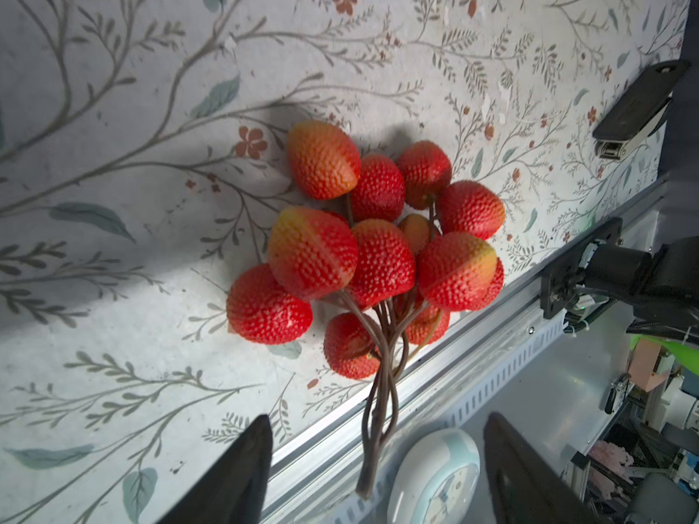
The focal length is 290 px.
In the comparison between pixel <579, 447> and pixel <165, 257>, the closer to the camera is pixel <165, 257>.
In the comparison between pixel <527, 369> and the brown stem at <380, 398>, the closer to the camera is the brown stem at <380, 398>.
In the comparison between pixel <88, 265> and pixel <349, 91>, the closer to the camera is pixel <88, 265>.
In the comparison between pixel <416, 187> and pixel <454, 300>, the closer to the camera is pixel <454, 300>.
